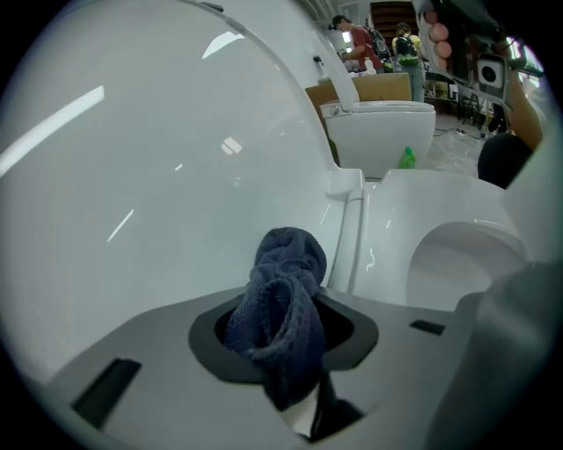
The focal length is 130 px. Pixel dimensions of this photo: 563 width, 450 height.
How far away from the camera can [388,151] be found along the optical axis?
0.577 meters

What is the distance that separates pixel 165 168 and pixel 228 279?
9.3cm

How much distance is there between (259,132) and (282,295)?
155mm

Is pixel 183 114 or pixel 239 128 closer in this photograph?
pixel 183 114

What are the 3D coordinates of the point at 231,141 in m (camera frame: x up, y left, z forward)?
(0.073, 0.043, 0.103)

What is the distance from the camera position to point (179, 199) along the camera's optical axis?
7.5 centimetres

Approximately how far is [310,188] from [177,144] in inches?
6.65

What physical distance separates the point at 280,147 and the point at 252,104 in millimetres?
59

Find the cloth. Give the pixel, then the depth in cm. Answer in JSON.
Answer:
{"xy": [287, 286], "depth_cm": 8.2}

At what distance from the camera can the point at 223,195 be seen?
0.099 meters

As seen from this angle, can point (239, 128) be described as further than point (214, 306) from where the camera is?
Yes

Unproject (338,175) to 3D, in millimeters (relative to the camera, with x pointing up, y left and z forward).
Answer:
(94, -112, 239)

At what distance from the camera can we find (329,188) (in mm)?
235

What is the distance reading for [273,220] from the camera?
0.139m

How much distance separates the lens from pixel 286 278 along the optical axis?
0.283 feet

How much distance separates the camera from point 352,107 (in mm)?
508

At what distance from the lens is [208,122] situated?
8.5cm

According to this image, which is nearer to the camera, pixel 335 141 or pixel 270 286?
pixel 270 286
